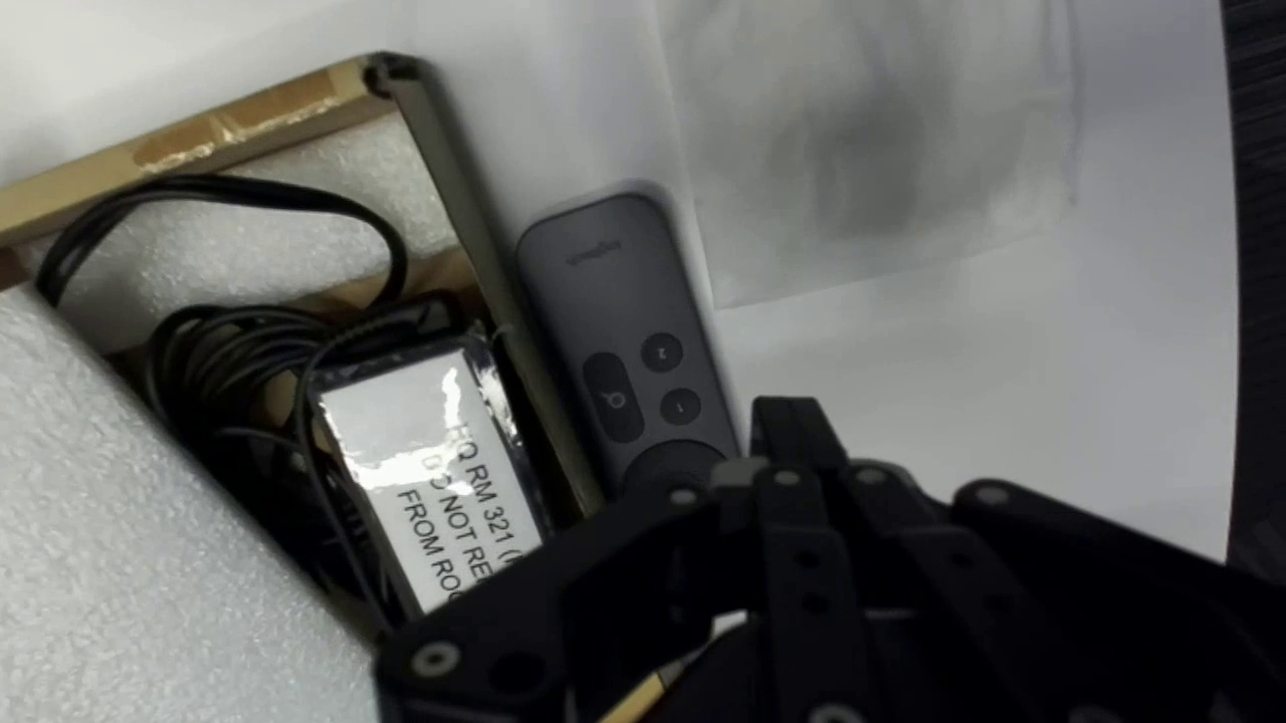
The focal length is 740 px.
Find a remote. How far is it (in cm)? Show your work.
Location: (633, 321)
Opposite edges: (565, 366), (702, 323)
Size in pixels = sqrt((702 - 565)**2 + (366 - 323)**2) = 144 px
Real size ~ 4.4 cm
Distance from the camera = focal length * real size / size in pixels = 740 * 4.4 / 144 = 22.6 cm
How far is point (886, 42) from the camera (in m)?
0.201
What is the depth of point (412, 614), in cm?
20.1
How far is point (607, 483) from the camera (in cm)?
24.4
